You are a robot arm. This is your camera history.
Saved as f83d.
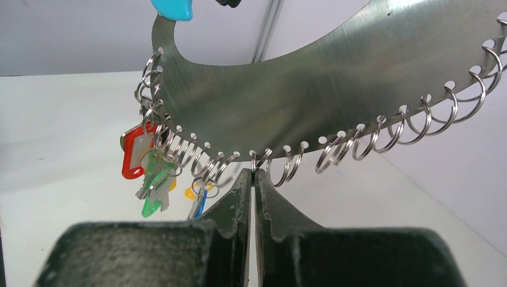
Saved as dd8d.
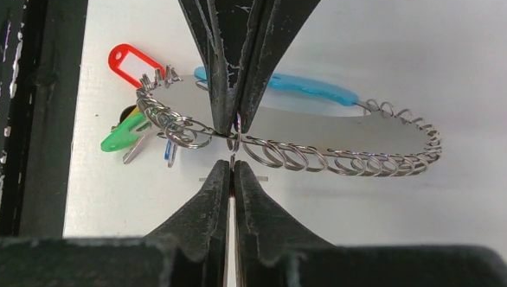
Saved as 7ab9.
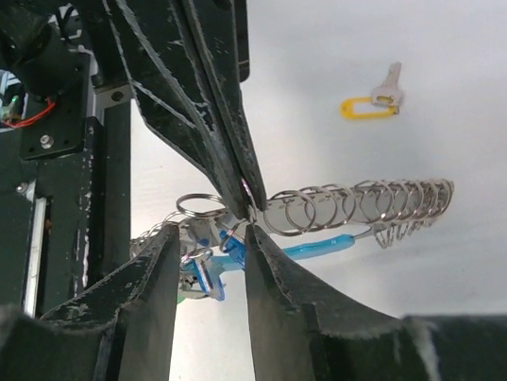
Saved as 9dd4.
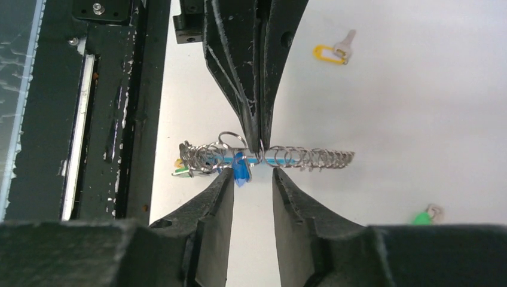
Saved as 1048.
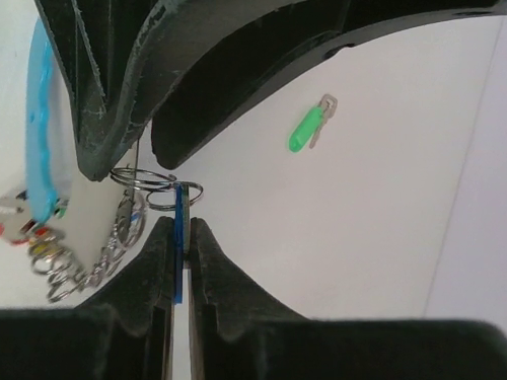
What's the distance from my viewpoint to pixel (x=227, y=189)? Somewhere near 37.8 cm.
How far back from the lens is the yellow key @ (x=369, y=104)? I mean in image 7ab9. Estimated at 37.9 cm.
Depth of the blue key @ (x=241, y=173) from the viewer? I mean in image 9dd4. Its depth is about 19.2 cm.
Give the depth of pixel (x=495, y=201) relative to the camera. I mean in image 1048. Roughly 64.9 cm.
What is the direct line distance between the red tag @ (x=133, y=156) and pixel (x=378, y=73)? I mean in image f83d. Straight line: 14.8 cm.
